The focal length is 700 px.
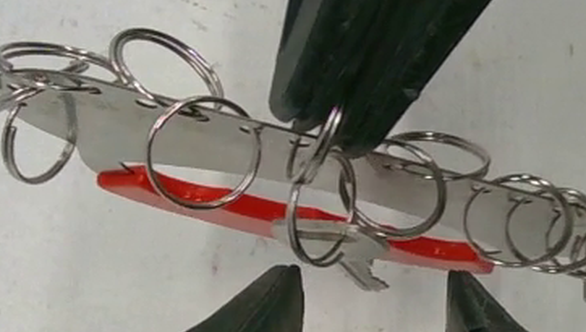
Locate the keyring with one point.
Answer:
[256,156]

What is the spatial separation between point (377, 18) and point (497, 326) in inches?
2.03

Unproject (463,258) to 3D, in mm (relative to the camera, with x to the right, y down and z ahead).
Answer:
(39, 21, 154)

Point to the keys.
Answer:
(365, 272)

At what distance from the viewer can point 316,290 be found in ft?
0.856

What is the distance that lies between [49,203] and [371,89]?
0.665 ft

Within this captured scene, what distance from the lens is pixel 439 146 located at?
10.90 inches

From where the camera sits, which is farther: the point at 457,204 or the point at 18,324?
the point at 18,324

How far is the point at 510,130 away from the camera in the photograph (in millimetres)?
279

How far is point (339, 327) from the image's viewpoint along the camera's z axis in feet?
0.836

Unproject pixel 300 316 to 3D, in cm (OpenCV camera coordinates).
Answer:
(0.2, 3.1, 14.3)

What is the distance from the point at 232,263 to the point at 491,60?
13.6cm

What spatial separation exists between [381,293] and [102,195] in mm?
115

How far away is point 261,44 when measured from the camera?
0.306 m

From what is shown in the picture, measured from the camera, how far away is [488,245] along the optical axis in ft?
0.469

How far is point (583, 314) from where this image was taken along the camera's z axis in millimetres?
246

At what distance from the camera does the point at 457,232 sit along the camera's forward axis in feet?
0.472
